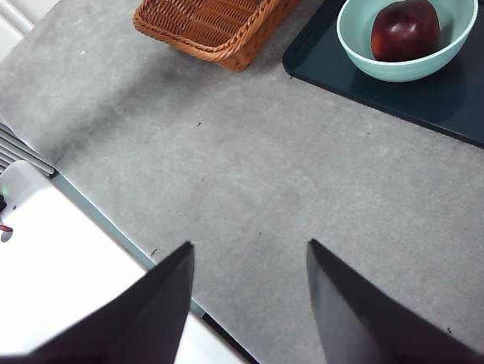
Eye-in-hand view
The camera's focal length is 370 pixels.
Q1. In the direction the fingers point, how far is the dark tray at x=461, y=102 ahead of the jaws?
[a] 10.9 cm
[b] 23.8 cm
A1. b

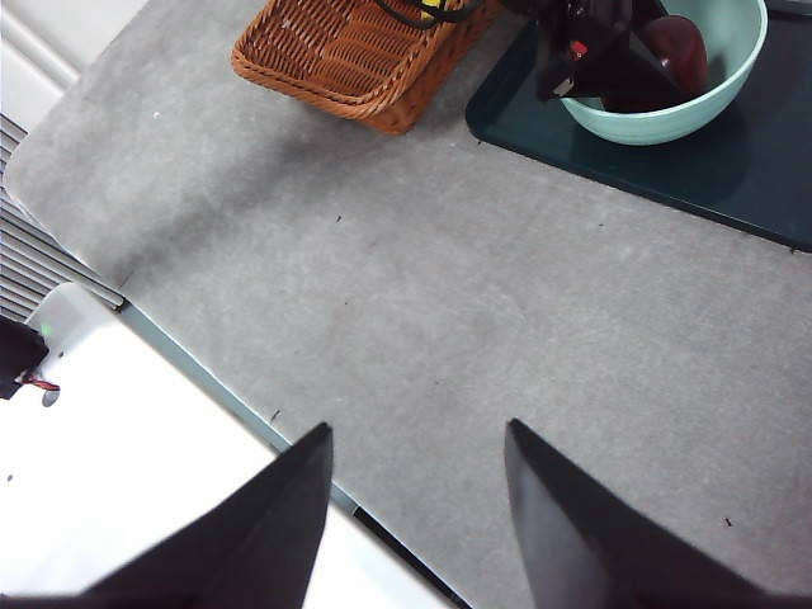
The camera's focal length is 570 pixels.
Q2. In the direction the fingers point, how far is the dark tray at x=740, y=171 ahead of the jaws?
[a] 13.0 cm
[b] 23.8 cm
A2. b

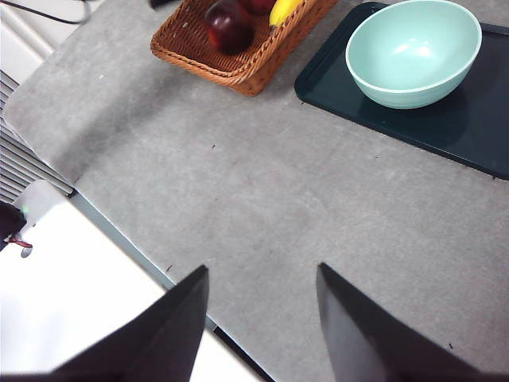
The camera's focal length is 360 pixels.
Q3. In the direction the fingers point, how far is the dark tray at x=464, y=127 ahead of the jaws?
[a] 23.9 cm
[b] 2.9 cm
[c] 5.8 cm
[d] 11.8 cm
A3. a

